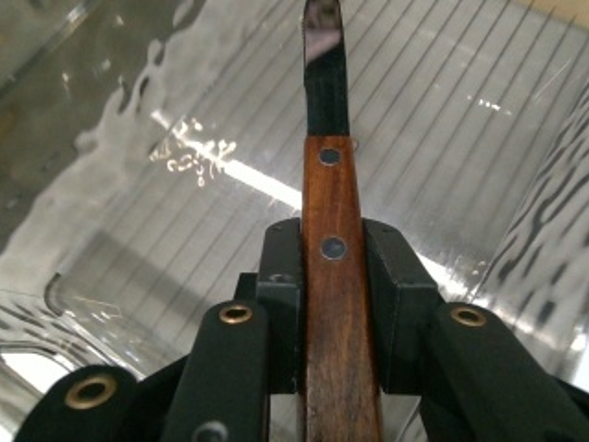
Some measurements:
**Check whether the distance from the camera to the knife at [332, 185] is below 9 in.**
yes

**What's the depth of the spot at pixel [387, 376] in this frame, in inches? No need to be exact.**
about 3 in

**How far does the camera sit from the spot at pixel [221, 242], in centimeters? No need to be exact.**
about 17 cm

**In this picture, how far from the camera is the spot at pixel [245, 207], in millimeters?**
about 172 mm

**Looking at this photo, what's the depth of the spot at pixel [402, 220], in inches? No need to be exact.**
about 7 in

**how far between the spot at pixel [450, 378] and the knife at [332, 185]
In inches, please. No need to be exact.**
about 2 in

